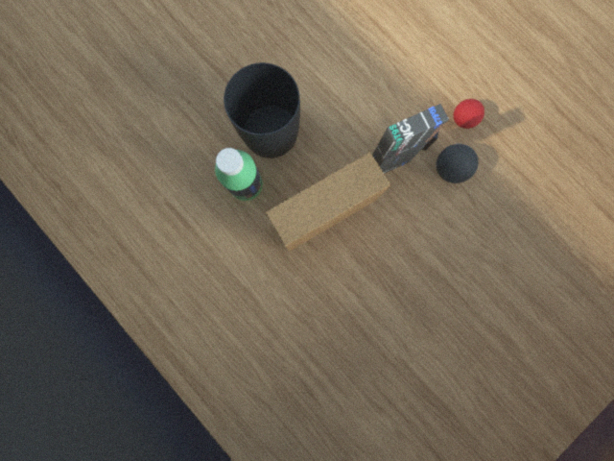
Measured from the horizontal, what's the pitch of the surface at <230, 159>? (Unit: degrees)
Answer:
0
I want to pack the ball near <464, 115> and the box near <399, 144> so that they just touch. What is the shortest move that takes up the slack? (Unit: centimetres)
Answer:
8
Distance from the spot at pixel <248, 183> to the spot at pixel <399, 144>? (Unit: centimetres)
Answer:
19
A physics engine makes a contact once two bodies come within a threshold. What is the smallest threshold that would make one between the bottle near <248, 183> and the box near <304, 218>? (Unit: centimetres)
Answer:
5
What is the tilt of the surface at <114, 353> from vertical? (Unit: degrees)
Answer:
0
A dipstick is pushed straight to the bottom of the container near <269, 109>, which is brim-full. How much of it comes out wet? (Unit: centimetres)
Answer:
10
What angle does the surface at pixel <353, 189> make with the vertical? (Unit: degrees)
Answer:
90
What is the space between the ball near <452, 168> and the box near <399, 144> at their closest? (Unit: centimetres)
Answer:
3
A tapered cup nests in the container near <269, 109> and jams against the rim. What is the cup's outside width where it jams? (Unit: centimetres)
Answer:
9
